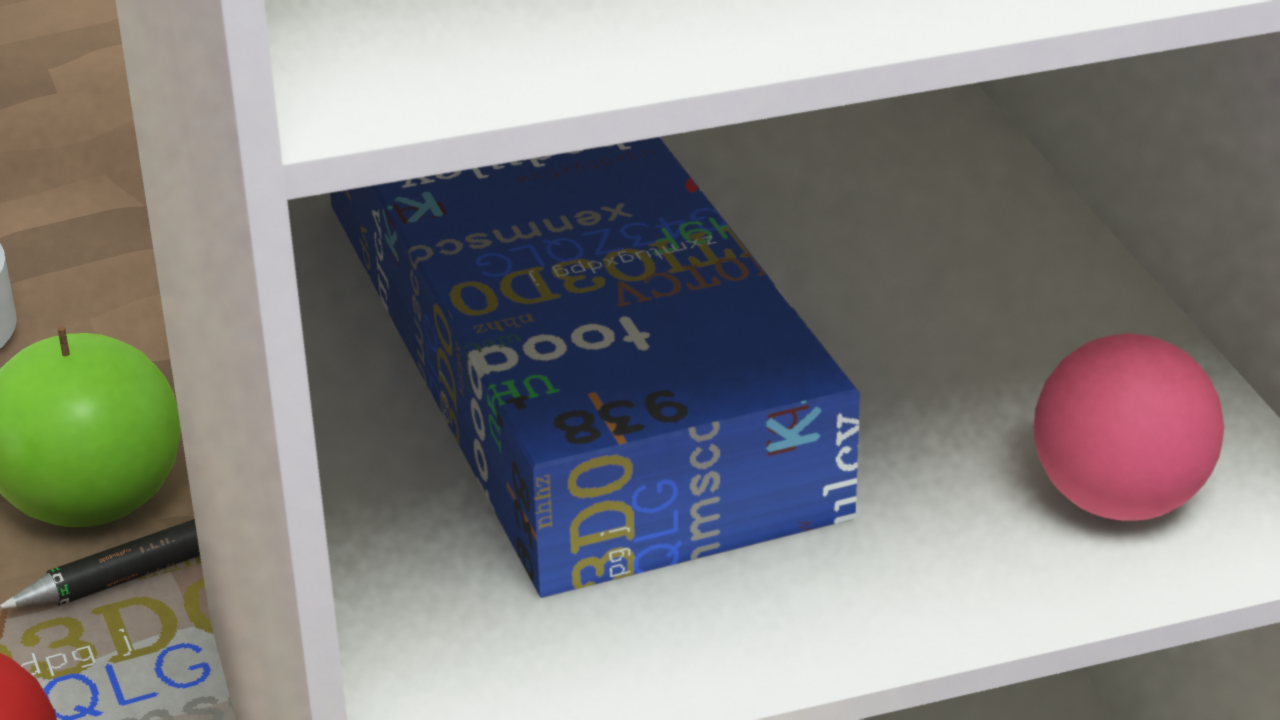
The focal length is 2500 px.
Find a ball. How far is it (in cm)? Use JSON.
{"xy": [1128, 427], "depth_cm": 55.2}
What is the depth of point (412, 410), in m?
0.622
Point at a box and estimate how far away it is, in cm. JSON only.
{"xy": [609, 360], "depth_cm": 57.2}
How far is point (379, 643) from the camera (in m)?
0.549
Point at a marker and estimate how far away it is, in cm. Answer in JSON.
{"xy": [111, 567], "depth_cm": 80.8}
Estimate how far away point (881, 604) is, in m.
0.557
